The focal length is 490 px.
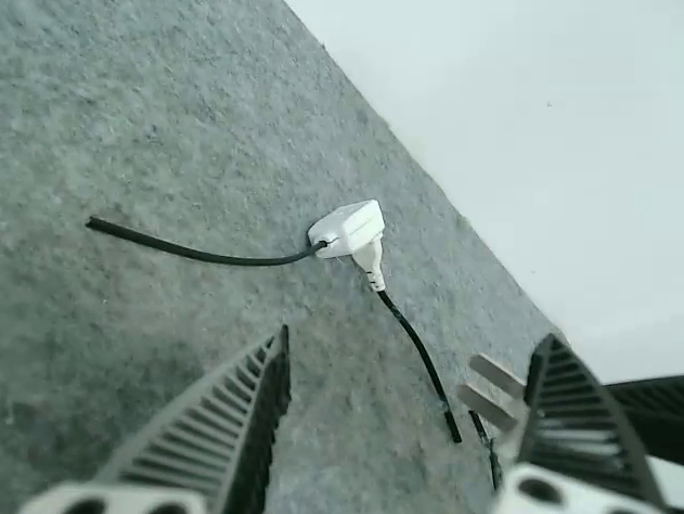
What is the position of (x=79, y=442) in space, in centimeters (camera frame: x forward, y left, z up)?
(14.8, 8.0, -5.7)

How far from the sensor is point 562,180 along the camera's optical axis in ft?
1.637

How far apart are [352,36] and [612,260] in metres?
0.408

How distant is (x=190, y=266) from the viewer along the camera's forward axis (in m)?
0.208

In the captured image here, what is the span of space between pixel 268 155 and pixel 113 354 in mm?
154

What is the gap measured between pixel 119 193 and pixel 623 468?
0.606 ft

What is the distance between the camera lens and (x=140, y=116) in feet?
0.709

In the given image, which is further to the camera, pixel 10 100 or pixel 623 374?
pixel 623 374

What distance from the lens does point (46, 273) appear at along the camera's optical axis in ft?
0.520

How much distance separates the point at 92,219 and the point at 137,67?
0.287 ft

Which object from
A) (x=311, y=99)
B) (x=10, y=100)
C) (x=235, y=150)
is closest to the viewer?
(x=10, y=100)

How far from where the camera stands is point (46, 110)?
0.591 feet

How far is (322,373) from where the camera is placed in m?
0.252

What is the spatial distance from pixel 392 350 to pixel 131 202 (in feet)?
0.618

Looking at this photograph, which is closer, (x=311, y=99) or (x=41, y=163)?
(x=41, y=163)

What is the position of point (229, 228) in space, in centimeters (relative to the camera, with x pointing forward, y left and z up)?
(23.6, 5.5, 1.4)

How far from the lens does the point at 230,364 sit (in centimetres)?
10.2

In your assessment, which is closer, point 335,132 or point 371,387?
point 371,387

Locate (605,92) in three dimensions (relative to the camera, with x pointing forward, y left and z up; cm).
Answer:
(42.6, -22.8, 14.2)

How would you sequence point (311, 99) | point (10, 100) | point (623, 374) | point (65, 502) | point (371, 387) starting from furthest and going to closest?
point (623, 374), point (311, 99), point (371, 387), point (10, 100), point (65, 502)

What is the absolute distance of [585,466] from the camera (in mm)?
80

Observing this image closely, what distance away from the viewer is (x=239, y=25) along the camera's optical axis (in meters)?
0.311
